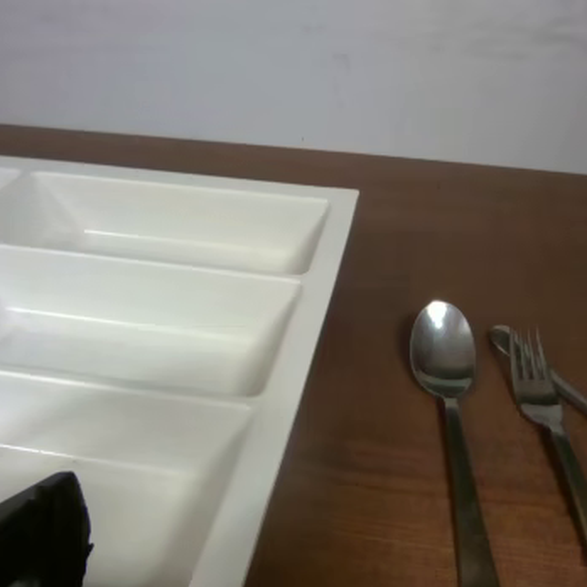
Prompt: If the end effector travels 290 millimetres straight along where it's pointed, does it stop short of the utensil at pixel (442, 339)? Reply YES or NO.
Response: NO

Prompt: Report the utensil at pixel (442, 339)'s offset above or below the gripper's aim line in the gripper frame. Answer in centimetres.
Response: 8.8 centimetres down

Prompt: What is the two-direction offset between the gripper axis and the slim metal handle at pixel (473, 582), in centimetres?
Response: 5.4 centimetres to the right / 14.0 centimetres down

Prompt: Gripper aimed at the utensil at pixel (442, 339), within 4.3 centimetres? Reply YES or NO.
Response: NO

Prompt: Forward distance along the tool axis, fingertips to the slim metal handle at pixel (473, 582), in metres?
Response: 0.094 metres

